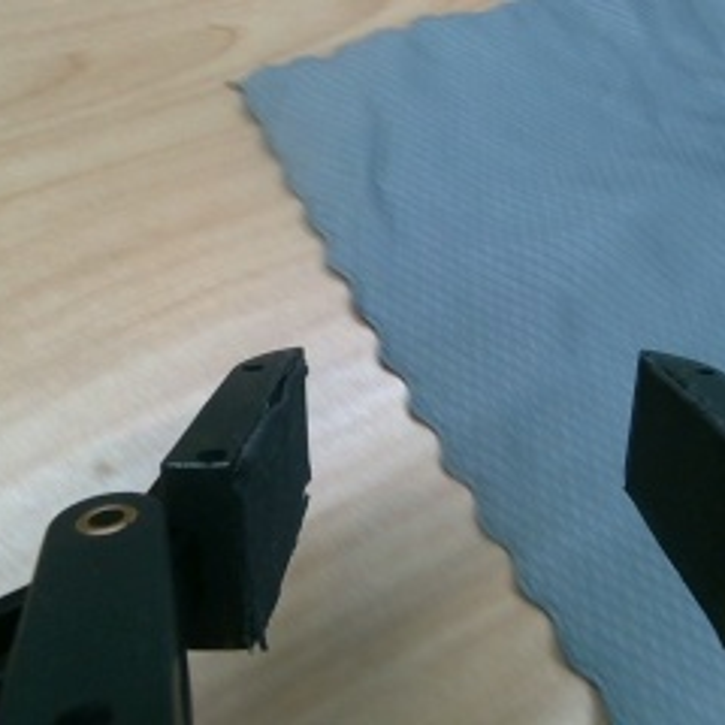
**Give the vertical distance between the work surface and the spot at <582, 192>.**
0.0 centimetres

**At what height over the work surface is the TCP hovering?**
2.4 centimetres

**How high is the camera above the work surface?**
12.3 centimetres

